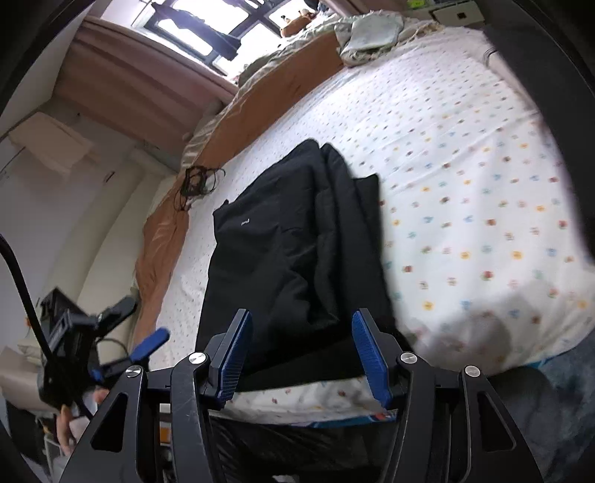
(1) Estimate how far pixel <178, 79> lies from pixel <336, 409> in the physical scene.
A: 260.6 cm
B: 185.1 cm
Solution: B
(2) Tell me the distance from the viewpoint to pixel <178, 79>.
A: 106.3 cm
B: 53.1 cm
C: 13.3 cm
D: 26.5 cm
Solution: A
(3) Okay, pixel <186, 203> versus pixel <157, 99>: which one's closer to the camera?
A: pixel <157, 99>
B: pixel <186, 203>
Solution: B
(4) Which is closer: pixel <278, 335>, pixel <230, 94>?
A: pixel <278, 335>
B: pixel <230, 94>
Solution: A
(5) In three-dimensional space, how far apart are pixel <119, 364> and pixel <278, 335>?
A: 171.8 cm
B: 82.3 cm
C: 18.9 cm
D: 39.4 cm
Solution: C
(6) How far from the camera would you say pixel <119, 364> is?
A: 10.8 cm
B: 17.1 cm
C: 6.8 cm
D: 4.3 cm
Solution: B
